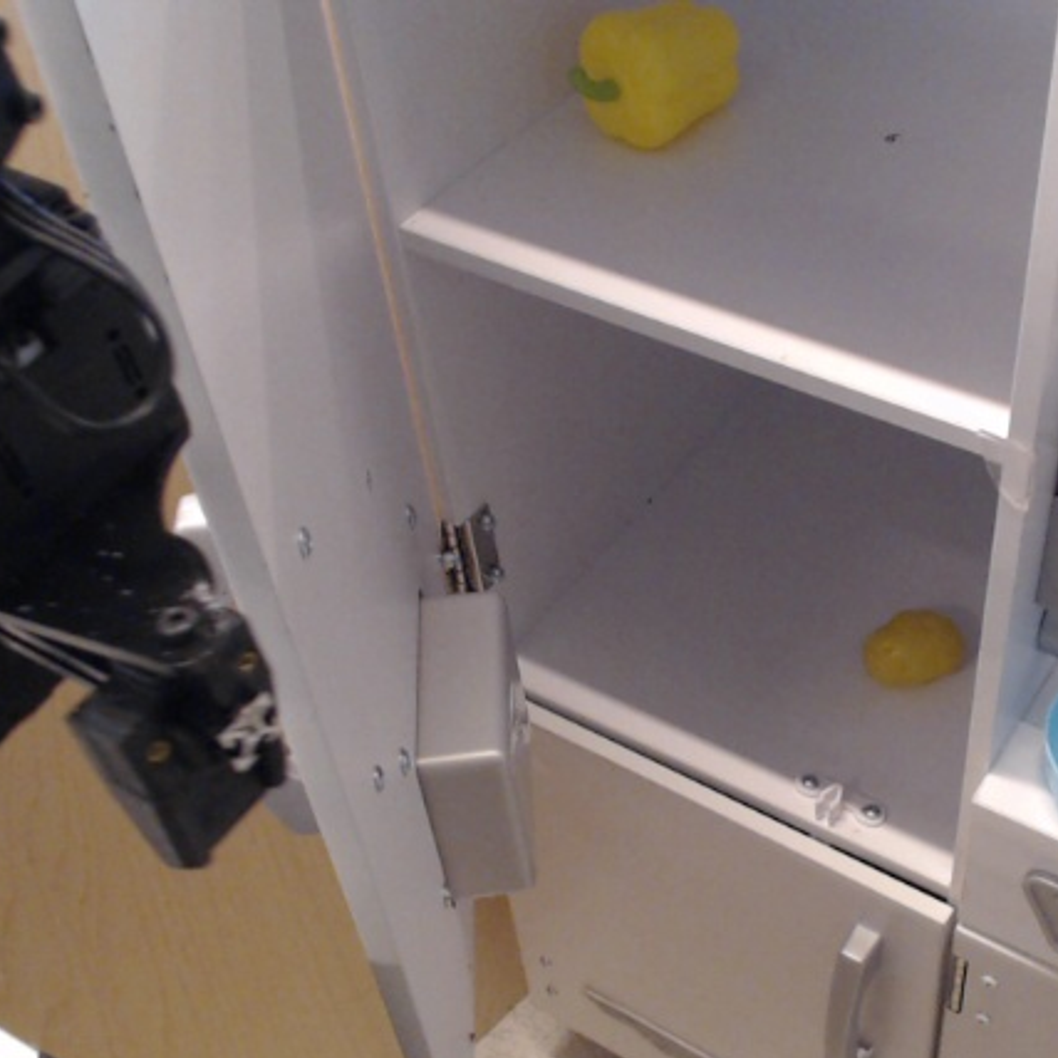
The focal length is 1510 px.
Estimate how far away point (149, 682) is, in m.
0.229
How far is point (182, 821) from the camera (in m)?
0.250
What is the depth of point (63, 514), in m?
0.232
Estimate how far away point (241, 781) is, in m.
0.272
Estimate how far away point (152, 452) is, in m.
0.244
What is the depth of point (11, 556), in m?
0.227
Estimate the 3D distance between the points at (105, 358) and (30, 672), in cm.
9.2
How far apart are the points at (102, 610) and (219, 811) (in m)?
0.058
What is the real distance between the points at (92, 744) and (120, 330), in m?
0.064
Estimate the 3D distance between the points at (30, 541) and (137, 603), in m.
0.020
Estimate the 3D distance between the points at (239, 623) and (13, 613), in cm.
3.2
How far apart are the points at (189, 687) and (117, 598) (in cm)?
1.9
